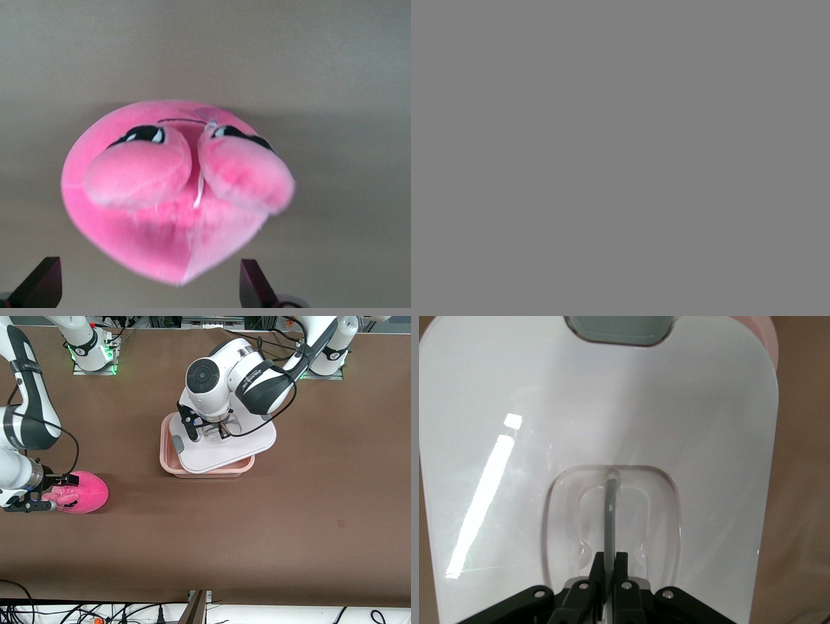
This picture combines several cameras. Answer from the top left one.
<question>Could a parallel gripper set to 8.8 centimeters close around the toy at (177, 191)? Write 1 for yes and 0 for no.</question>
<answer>0</answer>
